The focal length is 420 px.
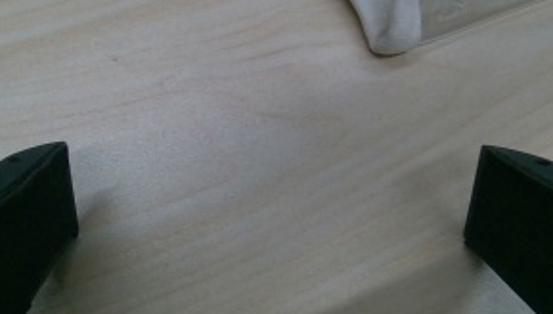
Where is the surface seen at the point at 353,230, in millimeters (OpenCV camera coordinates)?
(18, 17, 102)

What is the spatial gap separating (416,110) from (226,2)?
63mm

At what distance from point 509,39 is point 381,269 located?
0.079m

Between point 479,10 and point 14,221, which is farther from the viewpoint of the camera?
point 479,10

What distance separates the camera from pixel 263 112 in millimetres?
111

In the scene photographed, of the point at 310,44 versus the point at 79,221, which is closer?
the point at 79,221

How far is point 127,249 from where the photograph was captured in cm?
9.5

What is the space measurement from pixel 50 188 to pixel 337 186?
2.56 inches

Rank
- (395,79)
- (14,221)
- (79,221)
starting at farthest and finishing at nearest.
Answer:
(395,79)
(79,221)
(14,221)

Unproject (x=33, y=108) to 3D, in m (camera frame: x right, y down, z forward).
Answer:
(-0.065, -0.013, 0.105)

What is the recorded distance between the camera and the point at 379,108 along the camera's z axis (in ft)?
0.374

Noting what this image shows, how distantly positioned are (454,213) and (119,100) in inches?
3.54

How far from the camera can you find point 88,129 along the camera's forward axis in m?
0.104

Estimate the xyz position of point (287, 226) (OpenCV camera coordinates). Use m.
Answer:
(0.002, 0.017, 0.100)

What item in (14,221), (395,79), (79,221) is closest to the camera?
(14,221)

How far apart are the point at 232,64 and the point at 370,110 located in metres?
0.040

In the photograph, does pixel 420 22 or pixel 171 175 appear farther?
pixel 420 22

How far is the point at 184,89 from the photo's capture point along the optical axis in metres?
0.111

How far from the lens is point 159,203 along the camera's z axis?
99 millimetres

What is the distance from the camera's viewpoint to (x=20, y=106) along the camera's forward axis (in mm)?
105

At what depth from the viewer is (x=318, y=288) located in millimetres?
96

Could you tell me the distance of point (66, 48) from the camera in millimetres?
112

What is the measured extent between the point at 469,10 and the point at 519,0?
1.7 centimetres
